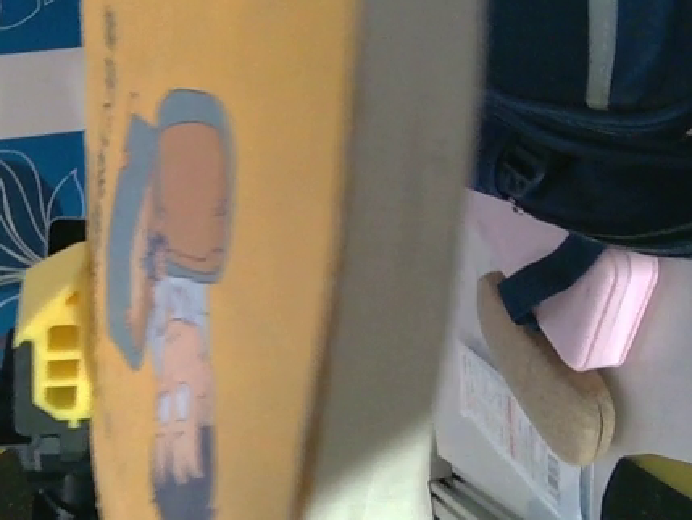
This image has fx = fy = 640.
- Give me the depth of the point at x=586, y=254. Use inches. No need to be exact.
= 13
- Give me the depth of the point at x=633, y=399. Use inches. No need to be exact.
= 14
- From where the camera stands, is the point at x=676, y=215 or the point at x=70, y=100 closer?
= point at x=676, y=215
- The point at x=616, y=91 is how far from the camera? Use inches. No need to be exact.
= 9
